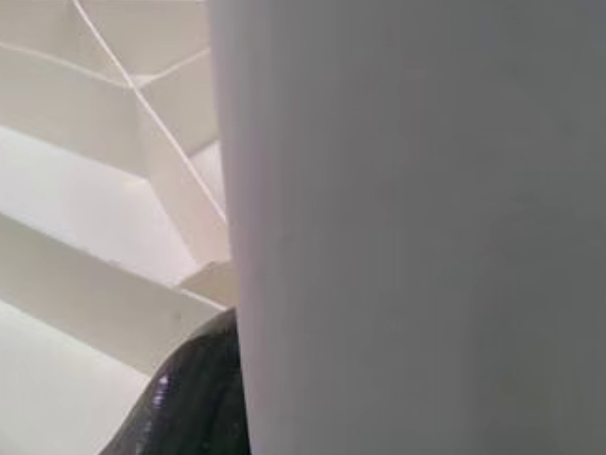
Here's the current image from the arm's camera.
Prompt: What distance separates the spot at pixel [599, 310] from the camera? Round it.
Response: 2 in

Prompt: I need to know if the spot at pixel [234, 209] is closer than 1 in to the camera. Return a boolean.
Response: false

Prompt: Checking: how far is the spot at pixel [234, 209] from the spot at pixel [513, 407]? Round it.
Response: 1 in

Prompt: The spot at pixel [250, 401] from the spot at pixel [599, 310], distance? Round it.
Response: 1 in

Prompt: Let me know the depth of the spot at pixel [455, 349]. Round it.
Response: 2 in

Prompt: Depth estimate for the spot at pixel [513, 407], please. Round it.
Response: 2 in

